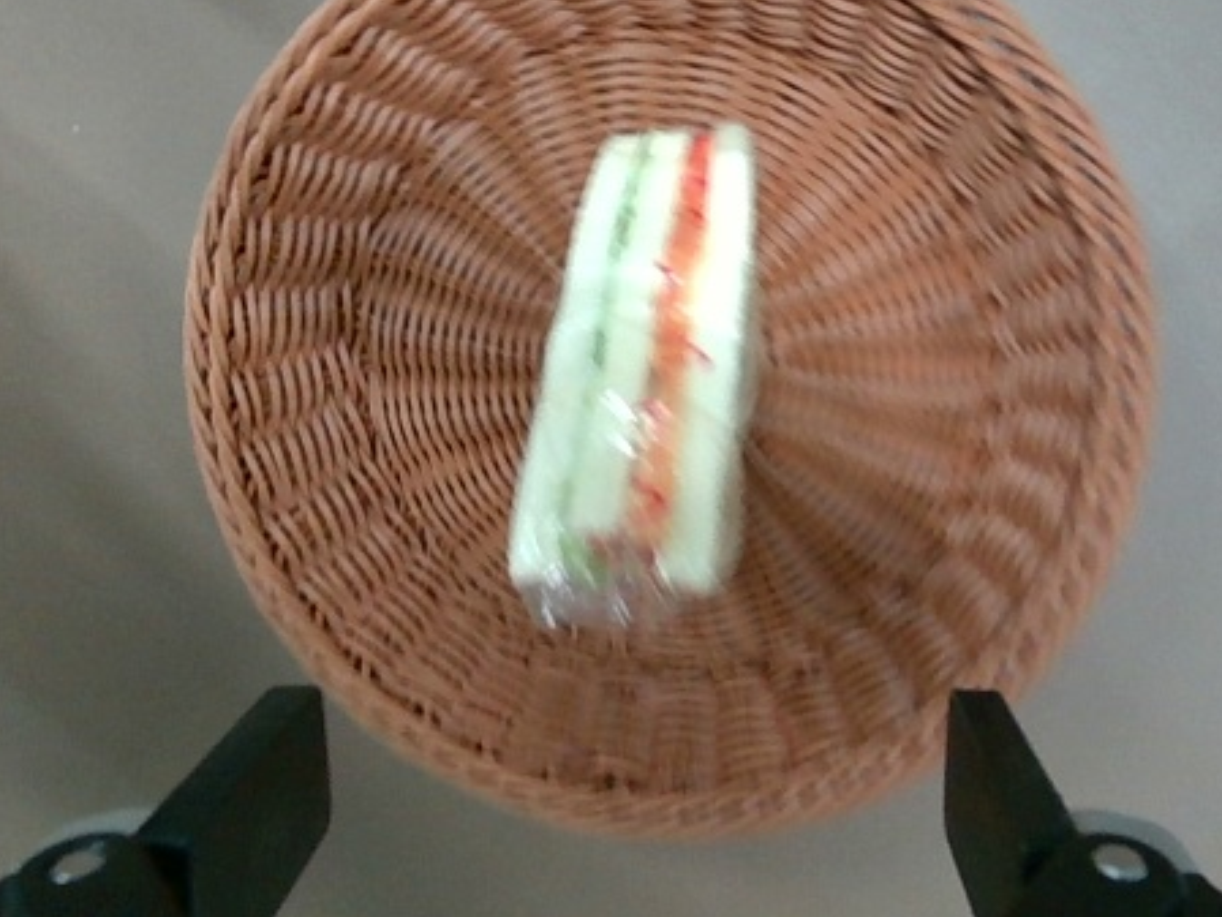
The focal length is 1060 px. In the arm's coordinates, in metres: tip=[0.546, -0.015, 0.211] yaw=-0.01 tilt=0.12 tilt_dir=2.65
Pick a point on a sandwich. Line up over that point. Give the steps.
Sandwich: at (638, 374)
Spot straight below the gripper: (708, 548)
Error right in the image ≈ -0.021 m
Error up in the image ≈ 0.039 m
Image right, in the arm's axes = (cos(yaw), sin(yaw)) = (cos(-0.01), sin(-0.01)) = (1.000, -0.010)
Image up, in the arm's axes = (-sin(yaw), cos(yaw)) = (0.010, 1.000)
Move = error right * image right + error up * image up = -0.021 * (1.000, -0.010) + 0.039 * (0.010, 1.000) = (-0.021, 0.039) m
Target = tip + move = (0.546, -0.015) + (-0.021, 0.039) = (0.525, 0.024) m
Distance to move = sqrt((-0.021)^2 + 0.039^2) = 0.044 m
Lined up already (within 0.02 m)? 0.044 >= 0.02, so no
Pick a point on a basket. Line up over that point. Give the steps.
Basket: at (934, 191)
Spot straight below the gripper: (708, 548)
Error right in the image ≈ 0.062 m
Error up in the image ≈ 0.088 m
Image right, in the arm's axes = (cos(yaw), sin(yaw)) = (cos(-0.01), sin(-0.01)) = (1.000, -0.010)
Image up, in the arm's axes = (-sin(yaw), cos(yaw)) = (0.010, 1.000)
Move = error right * image right + error up * image up = 0.062 * (1.000, -0.010) + 0.088 * (0.010, 1.000) = (0.063, 0.087) m
Target = tip + move = (0.546, -0.015) + (0.063, 0.087) = (0.609, 0.072) m
Distance to move = sqrt(0.063^2 + 0.087^2) = 0.107 m
Lined up already (within 0.02 m)? 0.107 >= 0.02, so no
